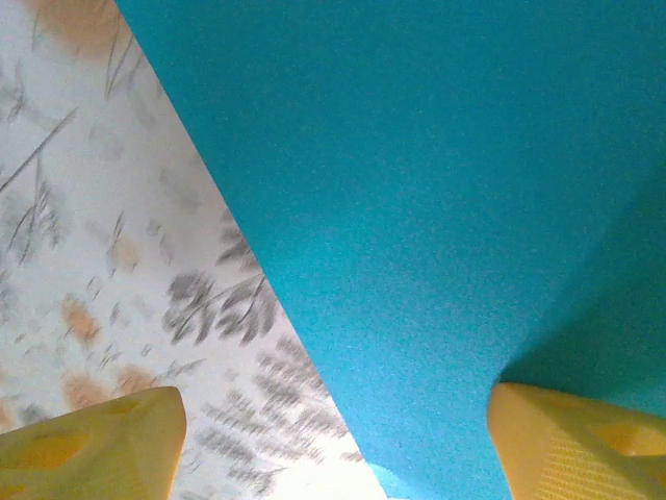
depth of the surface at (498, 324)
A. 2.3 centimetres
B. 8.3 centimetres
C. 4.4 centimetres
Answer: B
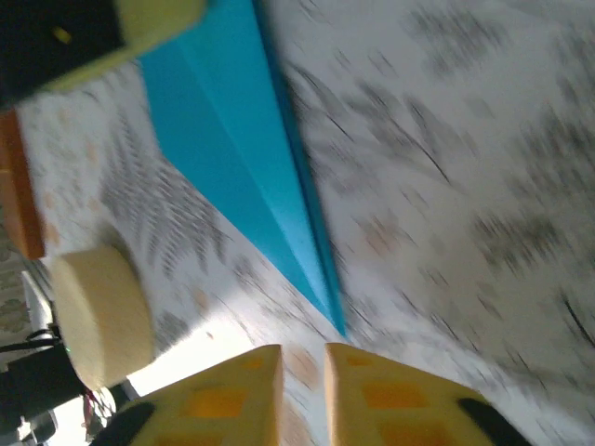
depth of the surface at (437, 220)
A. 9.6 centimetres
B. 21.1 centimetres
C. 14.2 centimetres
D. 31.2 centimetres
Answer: A
